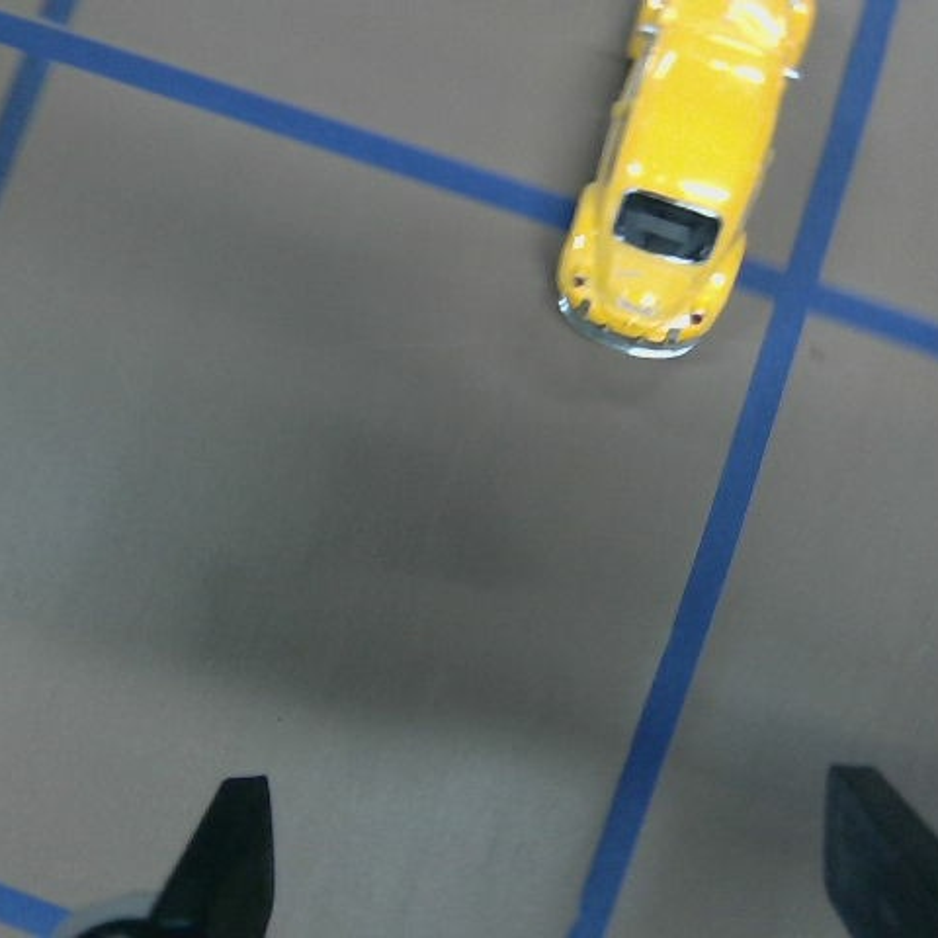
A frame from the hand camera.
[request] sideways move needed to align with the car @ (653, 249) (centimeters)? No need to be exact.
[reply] 4 centimeters right.
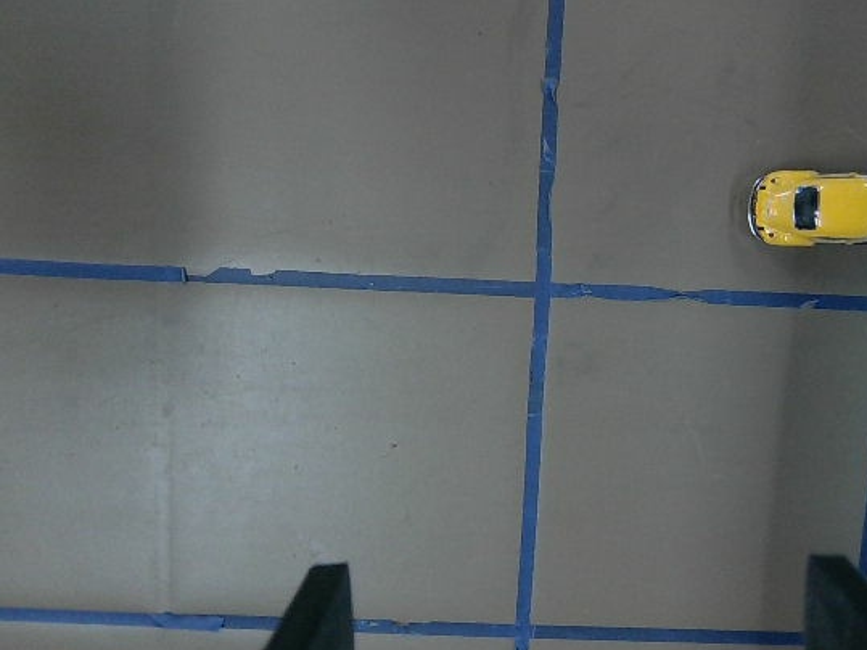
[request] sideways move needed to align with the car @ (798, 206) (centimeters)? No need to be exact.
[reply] 16 centimeters right.
